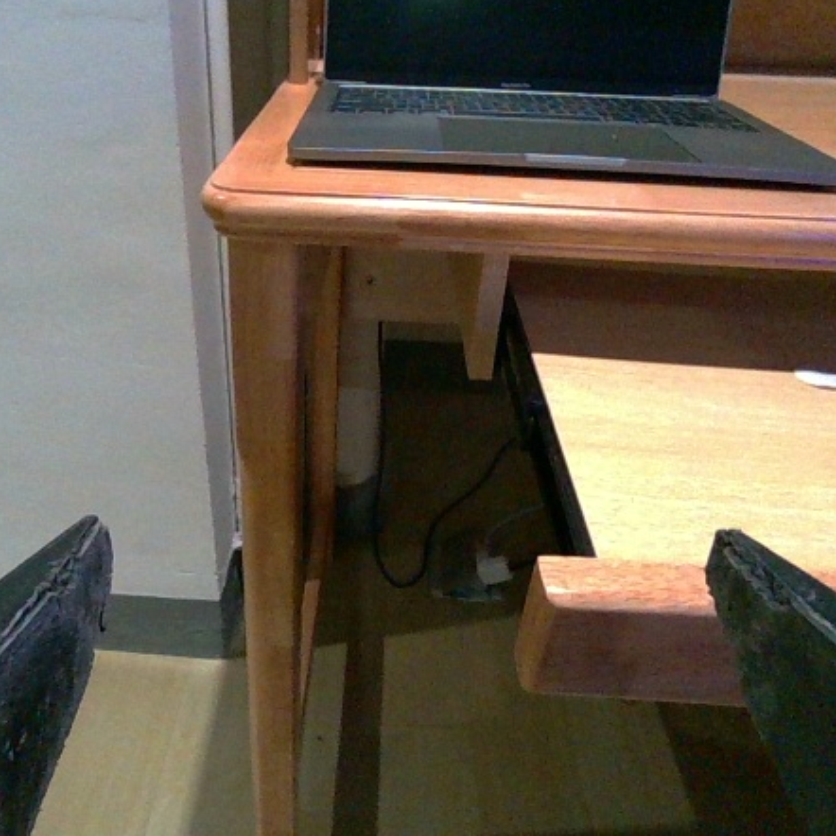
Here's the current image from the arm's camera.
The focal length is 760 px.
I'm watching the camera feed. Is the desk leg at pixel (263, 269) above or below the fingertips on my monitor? above
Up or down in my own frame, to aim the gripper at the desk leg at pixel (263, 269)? down
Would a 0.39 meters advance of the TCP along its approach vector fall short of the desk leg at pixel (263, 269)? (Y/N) N
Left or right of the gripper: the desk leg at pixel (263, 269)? left
